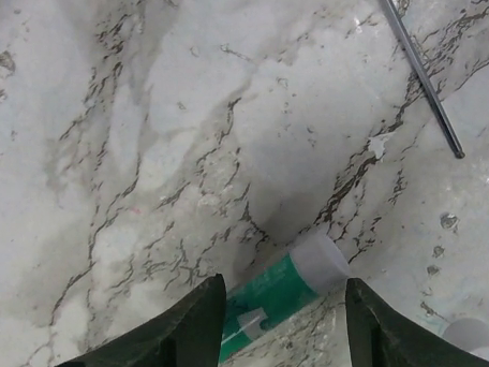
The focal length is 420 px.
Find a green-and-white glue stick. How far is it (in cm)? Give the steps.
Position in the image: (309, 272)
Edge pixels: (259, 275), (288, 318)
Size in the image = √((288 - 259)² + (318 - 275)²) = 52 px
Real size ≈ 1.8 cm
Distance from the camera = focal length × real size / size in the image = 420 × 1.8 / 52 = 14.5 cm
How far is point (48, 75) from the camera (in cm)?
14.7
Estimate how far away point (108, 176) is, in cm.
15.6
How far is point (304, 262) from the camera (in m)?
0.14
